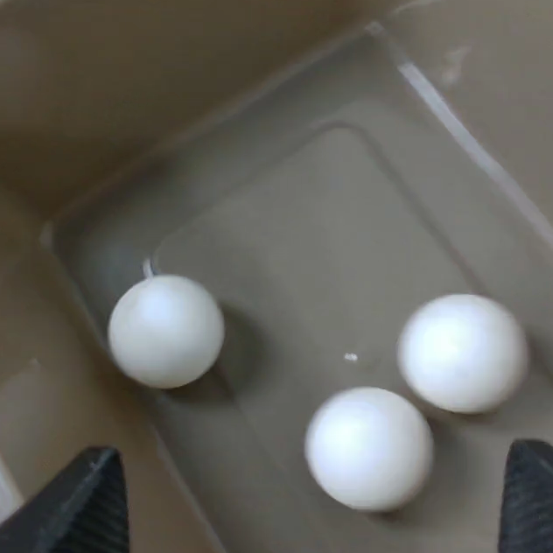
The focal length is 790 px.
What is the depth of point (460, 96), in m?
0.31
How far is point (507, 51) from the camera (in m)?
0.28
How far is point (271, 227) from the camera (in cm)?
31.1
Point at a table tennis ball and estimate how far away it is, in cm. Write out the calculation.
Location: (367, 444)
Opposite edges: (305, 449), (432, 449)
Apparent size = 432 - 305 = 127 px
Physical size ≈ 4.2 cm
Distance = focal length · physical size / apparent size = 790 · 4.2 / 127 = 26.1 cm
